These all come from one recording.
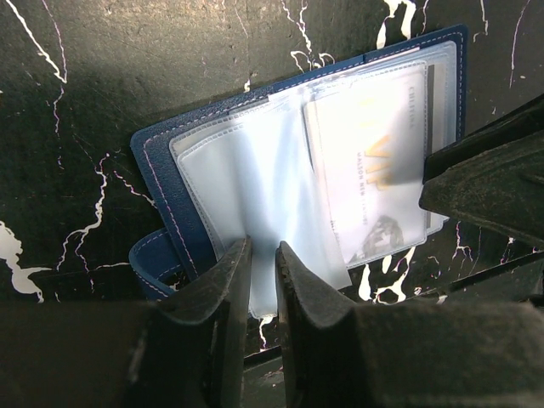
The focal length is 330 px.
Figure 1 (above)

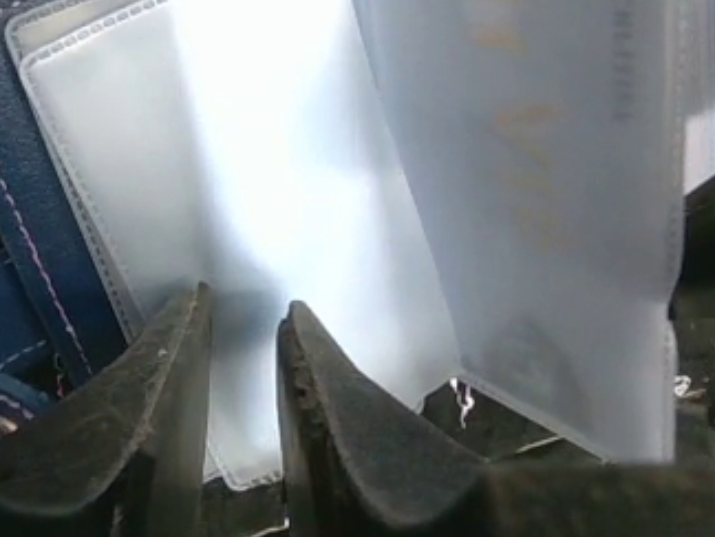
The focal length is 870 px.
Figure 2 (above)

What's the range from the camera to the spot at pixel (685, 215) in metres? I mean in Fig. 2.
0.128m
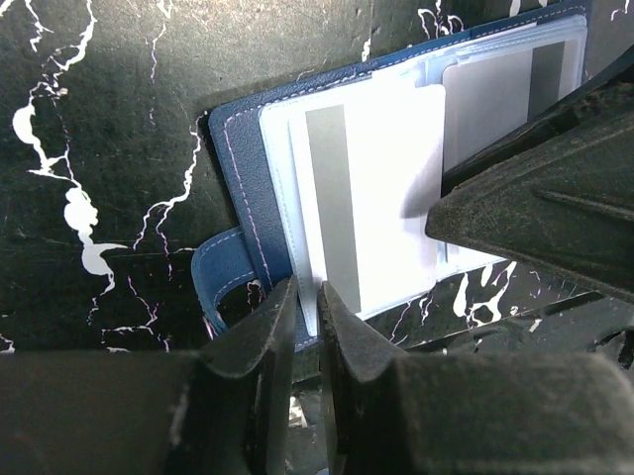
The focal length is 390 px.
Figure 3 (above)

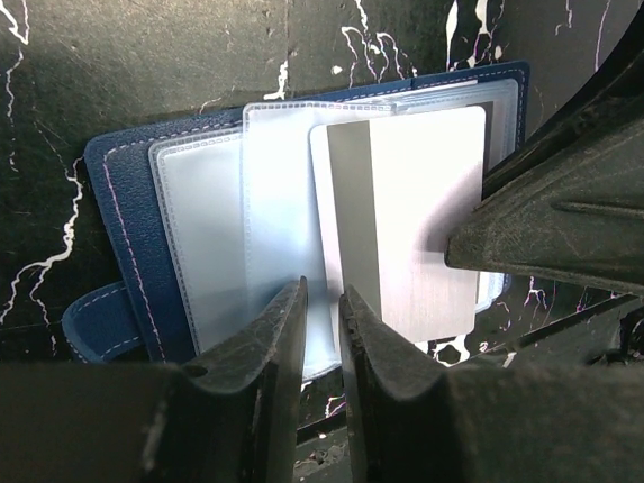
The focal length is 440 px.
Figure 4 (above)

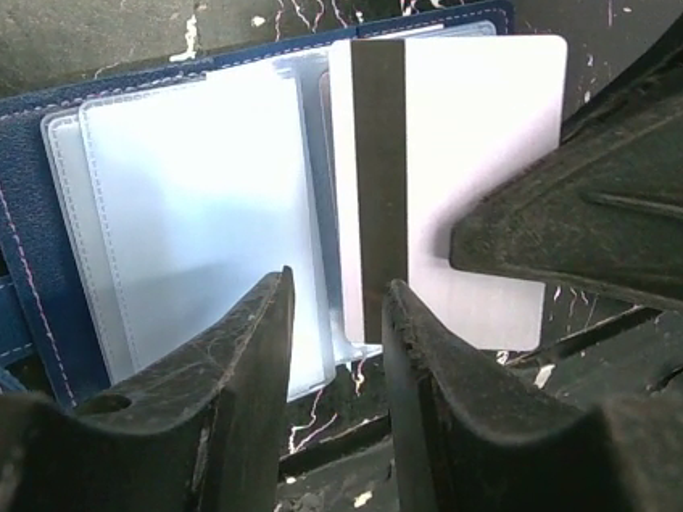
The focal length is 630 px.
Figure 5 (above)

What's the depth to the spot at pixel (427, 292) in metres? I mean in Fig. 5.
0.169m
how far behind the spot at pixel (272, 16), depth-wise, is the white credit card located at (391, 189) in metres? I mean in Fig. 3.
0.028m
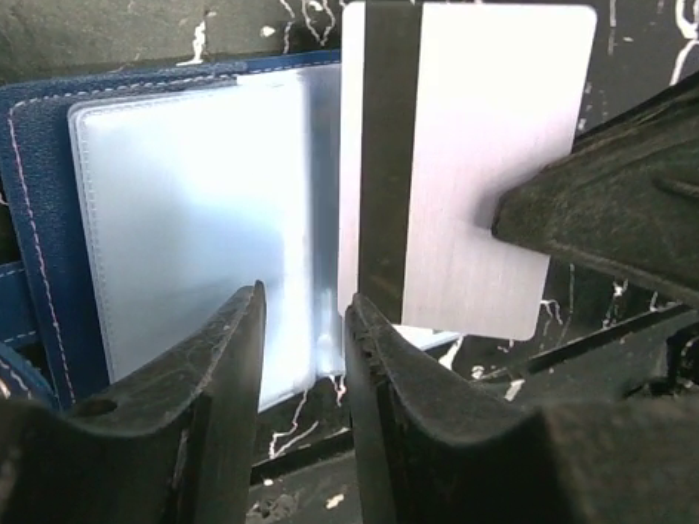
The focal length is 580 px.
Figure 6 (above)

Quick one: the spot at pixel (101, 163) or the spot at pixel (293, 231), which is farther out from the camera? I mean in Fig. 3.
The spot at pixel (293, 231)
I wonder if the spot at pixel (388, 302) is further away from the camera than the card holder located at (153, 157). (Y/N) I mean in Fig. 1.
Y
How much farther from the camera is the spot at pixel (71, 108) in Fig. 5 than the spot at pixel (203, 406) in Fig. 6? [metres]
0.057m
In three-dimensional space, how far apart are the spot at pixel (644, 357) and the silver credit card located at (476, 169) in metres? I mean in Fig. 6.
0.239m
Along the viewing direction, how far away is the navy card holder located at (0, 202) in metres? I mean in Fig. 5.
0.141m
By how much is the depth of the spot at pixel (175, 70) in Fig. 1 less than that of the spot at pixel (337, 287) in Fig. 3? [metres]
0.034m
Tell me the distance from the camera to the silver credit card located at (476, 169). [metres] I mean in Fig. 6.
0.141m
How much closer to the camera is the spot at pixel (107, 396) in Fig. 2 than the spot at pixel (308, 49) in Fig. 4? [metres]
0.031m
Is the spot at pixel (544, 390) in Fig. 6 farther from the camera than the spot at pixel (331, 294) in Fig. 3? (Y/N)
Y
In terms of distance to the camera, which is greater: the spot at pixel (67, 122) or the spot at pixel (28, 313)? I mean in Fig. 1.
The spot at pixel (67, 122)
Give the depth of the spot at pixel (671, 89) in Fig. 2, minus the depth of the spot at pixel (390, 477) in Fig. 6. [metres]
0.030m
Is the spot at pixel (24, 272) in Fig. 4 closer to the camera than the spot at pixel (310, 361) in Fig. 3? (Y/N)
Y
